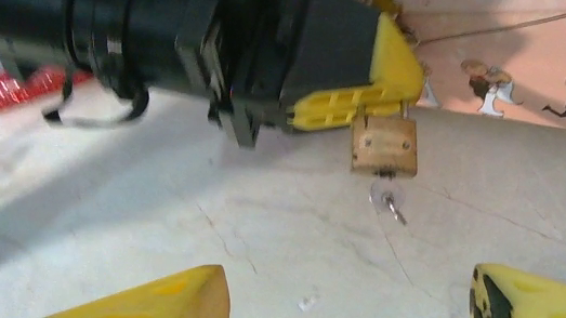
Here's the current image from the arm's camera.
Seen from the wrist camera, the small brass padlock is offset from the fingertips by 1.7 centimetres to the right.
Compared with the jaws, the thin silvery key is off to the right.
Ignoring sideways offset, the thin silvery key is ahead of the fingertips along the approach axis by 12.9 centimetres.
